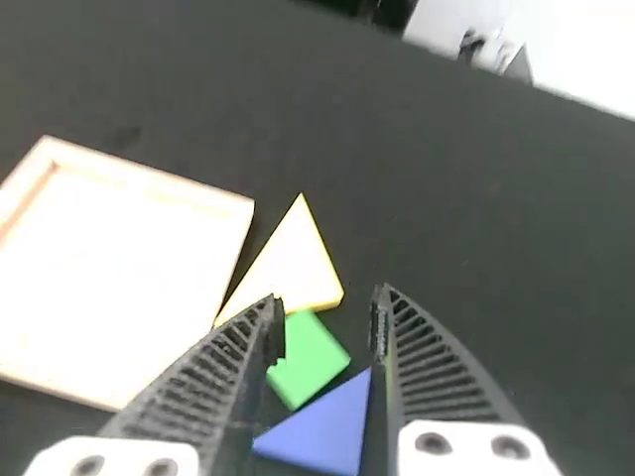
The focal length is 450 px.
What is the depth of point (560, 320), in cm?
27.1
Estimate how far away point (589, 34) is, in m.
1.204
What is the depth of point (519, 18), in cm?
137.5
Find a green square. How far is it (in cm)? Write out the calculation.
Pixel: (309, 358)
Endpoints: (269, 383), (329, 331)
Apparent size = √((329 - 269)² + (383 - 331)²) = 79 px
Physical size ≈ 3.9 cm
Depth = focal length × physical size / apparent size = 450 × 3.9 / 79 = 22.2 cm
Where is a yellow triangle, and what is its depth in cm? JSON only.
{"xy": [287, 263], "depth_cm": 24.7}
